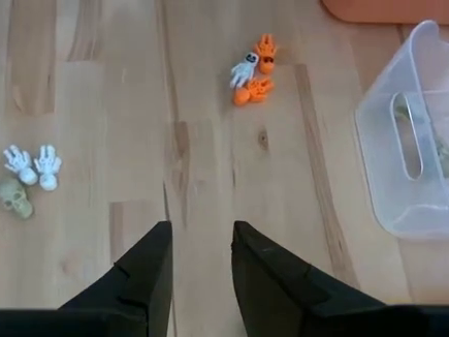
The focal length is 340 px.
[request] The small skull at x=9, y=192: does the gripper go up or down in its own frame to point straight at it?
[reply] down
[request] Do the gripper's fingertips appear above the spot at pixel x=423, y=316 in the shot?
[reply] yep
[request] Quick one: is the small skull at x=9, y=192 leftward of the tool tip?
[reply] yep
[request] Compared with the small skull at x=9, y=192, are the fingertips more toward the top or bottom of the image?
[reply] bottom
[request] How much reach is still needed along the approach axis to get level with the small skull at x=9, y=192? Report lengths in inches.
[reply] 5.3
